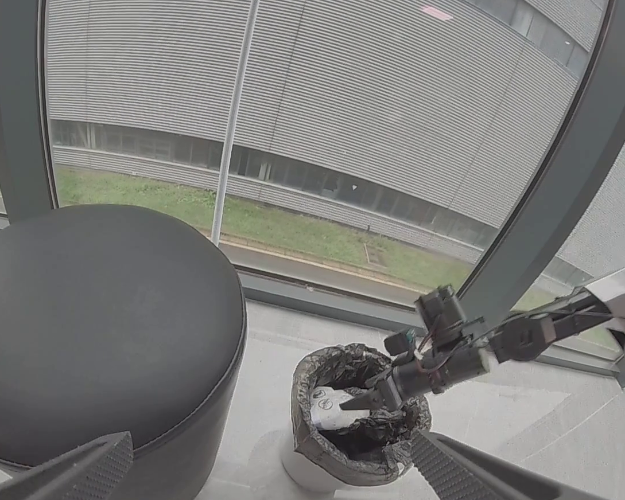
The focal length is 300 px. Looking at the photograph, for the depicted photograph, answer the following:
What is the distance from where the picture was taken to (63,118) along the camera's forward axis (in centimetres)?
59.4

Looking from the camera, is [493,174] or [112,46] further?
[493,174]

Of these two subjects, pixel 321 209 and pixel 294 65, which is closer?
pixel 294 65

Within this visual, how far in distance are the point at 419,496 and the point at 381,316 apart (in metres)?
0.509

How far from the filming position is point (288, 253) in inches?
34.67

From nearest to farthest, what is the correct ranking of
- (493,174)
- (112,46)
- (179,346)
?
(179,346) → (112,46) → (493,174)

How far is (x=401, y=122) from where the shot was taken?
69.3 cm

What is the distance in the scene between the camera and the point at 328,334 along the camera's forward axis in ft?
2.714

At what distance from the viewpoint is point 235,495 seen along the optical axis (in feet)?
1.370

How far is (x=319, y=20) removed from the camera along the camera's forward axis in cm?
56.1

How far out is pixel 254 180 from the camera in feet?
2.478

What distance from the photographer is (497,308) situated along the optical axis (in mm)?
924

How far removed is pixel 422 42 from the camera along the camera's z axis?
587 mm

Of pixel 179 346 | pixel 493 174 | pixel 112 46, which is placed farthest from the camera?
pixel 493 174

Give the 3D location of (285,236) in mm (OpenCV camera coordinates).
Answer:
(-76, -39, 850)

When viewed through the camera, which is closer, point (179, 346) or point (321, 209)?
point (179, 346)

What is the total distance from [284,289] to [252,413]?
373mm

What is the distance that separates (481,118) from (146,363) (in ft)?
2.767

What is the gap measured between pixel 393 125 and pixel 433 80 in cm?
14.2

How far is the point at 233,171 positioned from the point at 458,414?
901 millimetres

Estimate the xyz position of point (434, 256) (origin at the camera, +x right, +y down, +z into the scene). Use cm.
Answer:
(37.9, 1.3, 90.6)

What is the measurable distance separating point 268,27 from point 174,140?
1.124 ft

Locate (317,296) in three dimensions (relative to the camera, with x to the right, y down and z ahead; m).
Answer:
(0.015, 0.137, 0.876)
